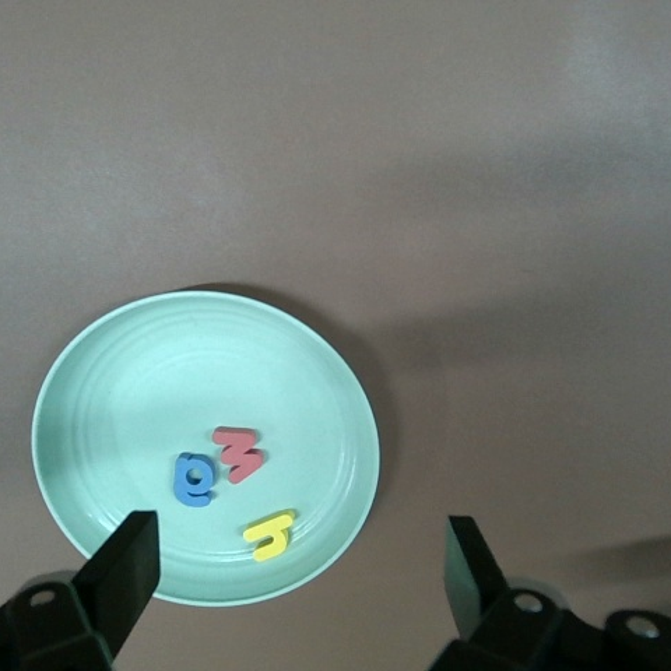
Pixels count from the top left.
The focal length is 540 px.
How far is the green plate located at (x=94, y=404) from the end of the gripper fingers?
209 millimeters

